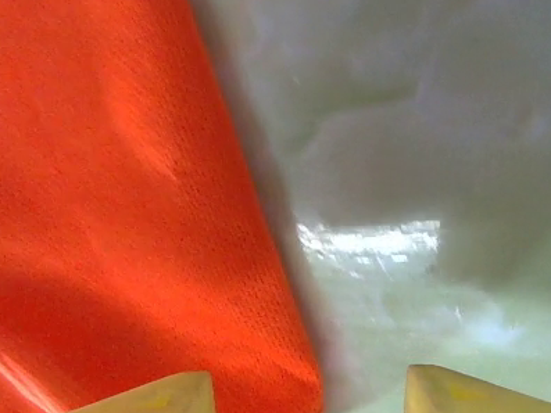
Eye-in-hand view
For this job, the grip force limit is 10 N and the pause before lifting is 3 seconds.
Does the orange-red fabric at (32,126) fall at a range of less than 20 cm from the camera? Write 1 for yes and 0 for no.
1
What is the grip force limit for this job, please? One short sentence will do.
The grip force limit is 10 N.
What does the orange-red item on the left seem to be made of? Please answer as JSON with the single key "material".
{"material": "fabric"}
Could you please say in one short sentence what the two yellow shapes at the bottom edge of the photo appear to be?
They appear to be the tips of the gripper's fingers.
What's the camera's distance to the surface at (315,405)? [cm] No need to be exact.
The depth is 13 cm.
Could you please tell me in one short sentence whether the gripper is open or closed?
The gripper is open.
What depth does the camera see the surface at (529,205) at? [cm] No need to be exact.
About 10 cm.
